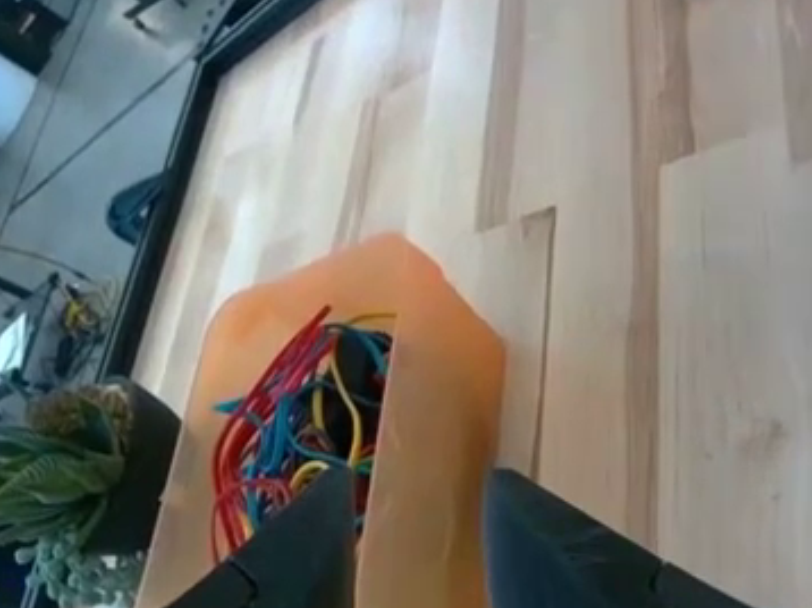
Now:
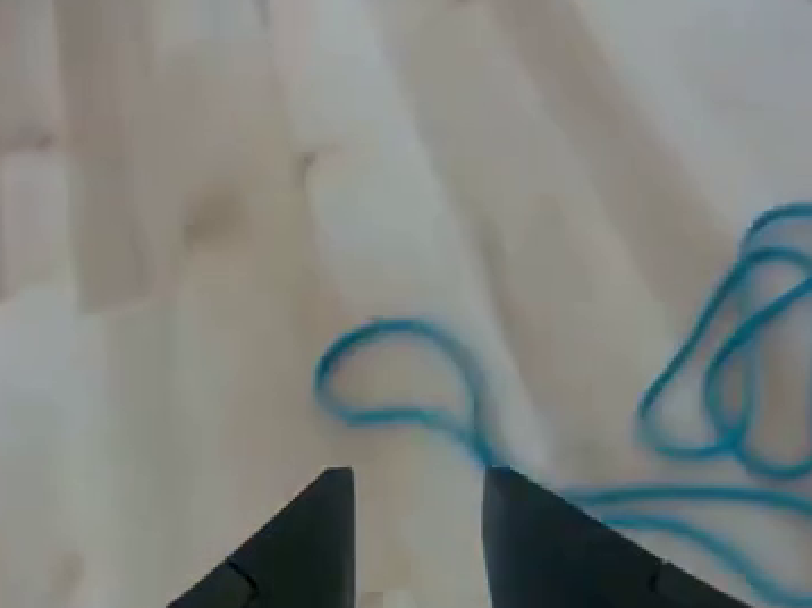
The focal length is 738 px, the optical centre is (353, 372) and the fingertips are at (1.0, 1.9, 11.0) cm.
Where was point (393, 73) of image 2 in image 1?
out of view
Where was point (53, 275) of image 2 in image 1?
[754, 124]
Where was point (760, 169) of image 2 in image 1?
out of view
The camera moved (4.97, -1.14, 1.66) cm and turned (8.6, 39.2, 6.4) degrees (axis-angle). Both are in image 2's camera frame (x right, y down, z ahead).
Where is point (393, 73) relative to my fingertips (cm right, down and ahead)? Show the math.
In image 1: out of view, so can't triangulate
Estimated depth ≈ 27.3 cm
Right of the camera = (x - centre x) × depth / focal length = (393 - 353) × 27.3 / 738 = 1.5 cm
Down from the camera = (y - centre y) × depth / focal length = (73 - 372) × 27.3 / 738 = -11.1 cm
Offset = (right, down, depth) - fingertips = (1.5, -11.1, 27.3) - (1.0, 1.9, 11.0) = (0.5, -13.0, 16.3) cm
Would closing now pinch that exact spot? no
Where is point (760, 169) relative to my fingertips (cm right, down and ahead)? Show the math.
In image 1: out of view, so can't triangulate
Estimated depth ≈ 22.0 cm
Right of the camera ≈ 12.3 cm
Down from the camera ≈ -6.1 cm
Offset = (right, down, depth) - fingertips = (12.3, -6.1, 22.0) - (1.0, 1.9, 11.0) = (11.3, -8.0, 11.0) cm
Would closing now pinch that exact spot? no
